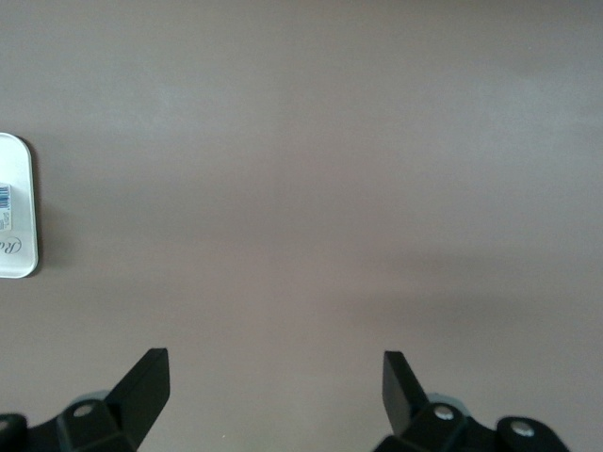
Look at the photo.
At what distance from the camera does pixel column 499, row 110 appear?
52.7 cm.
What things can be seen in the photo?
A white object with rounded corners, a plain greyish surface and two black gripper fingers are in view.
Estimate the camera's range to the point seen at column 21, row 216.
54.5 cm.
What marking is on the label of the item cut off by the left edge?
It has a barcode with dark bluish lines.
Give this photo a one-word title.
Workspace
